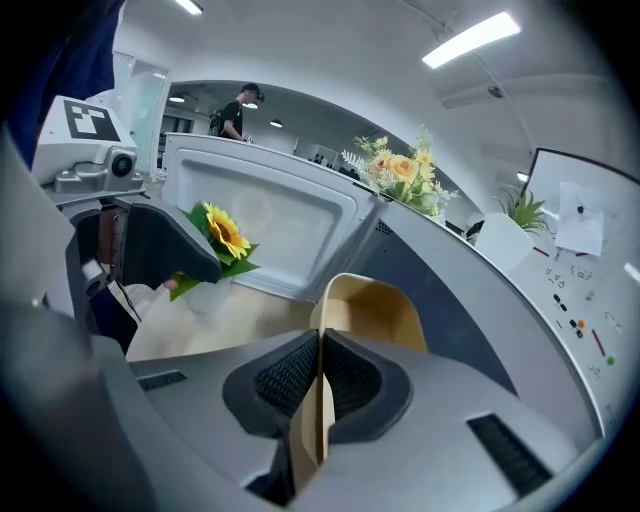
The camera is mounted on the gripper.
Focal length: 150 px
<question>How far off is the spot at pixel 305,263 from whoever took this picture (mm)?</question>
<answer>269 mm</answer>
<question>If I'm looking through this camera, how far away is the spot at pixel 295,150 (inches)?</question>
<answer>143.7 in</answer>
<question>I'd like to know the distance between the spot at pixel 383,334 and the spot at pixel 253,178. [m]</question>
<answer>0.258 m</answer>
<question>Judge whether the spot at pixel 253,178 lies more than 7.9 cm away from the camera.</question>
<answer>yes</answer>
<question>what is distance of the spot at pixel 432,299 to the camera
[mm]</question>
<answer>311 mm</answer>
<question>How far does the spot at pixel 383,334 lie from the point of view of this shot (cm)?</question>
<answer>15.3 cm</answer>
